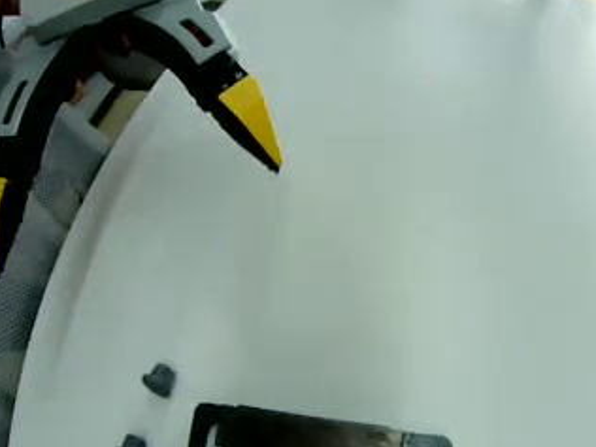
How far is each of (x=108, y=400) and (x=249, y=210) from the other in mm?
153

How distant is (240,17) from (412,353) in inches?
17.04

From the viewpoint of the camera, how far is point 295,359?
8.17 inches

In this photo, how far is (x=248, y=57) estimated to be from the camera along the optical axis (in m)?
0.385

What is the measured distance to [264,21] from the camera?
430mm

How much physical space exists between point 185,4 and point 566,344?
29.2 centimetres

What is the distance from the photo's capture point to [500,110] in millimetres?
302

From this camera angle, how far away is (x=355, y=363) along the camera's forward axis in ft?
0.660

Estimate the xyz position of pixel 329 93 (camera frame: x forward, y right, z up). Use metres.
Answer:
(0.332, 0.023, 0.113)

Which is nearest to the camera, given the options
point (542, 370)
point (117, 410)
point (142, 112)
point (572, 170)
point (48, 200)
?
point (542, 370)

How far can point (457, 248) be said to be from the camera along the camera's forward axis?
0.761ft

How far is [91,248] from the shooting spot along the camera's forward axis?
0.277m

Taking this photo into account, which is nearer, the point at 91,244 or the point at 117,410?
the point at 117,410

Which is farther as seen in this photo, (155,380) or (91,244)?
(91,244)

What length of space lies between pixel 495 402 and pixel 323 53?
1.105ft

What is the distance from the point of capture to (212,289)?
240mm

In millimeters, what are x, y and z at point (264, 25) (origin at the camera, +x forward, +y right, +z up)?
(424, -47, 231)

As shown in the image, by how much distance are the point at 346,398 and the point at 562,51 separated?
1.438ft

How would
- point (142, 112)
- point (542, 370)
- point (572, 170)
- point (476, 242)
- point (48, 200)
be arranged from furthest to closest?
point (142, 112), point (48, 200), point (572, 170), point (476, 242), point (542, 370)

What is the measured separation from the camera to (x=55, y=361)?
231 mm

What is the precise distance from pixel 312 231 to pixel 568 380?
18.0 centimetres

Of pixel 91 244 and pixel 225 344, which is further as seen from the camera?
pixel 91 244

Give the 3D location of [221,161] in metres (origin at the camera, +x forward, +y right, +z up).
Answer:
(0.301, -0.059, 0.049)
